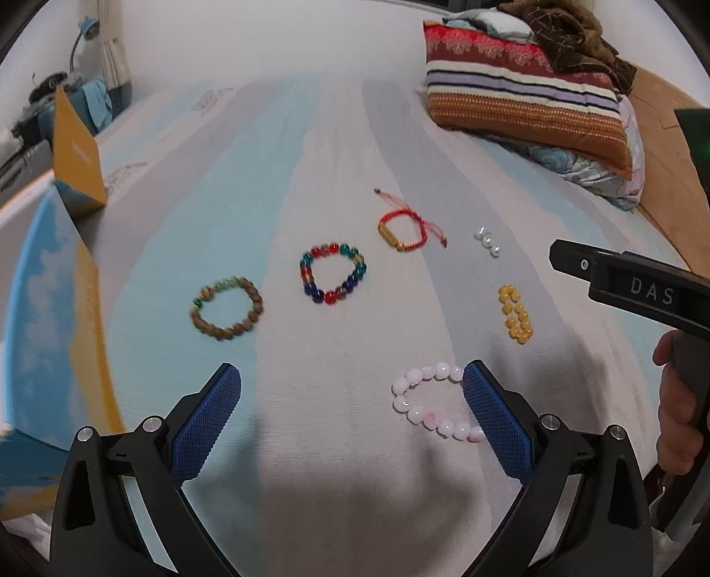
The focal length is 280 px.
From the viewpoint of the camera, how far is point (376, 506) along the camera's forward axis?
128mm

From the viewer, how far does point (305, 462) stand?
0.143 meters

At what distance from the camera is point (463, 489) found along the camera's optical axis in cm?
13.6

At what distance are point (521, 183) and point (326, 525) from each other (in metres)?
0.618

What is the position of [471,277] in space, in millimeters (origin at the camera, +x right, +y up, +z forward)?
(116, 11, 259)

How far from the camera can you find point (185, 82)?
0.770 meters

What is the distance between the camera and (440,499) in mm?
132

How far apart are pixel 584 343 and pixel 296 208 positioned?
1.170ft

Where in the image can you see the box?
[58, 283]

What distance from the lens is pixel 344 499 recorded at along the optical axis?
0.427 feet

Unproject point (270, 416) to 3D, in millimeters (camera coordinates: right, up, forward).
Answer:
(-54, -81, 159)

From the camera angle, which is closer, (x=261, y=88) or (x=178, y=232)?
(x=178, y=232)

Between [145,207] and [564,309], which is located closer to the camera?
[564,309]

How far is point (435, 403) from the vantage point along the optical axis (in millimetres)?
176

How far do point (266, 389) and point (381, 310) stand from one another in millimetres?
107

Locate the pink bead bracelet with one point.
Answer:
[431,408]

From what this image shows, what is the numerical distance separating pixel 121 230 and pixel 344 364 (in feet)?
1.063

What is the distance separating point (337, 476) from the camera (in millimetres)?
140

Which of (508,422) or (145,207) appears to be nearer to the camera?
(508,422)
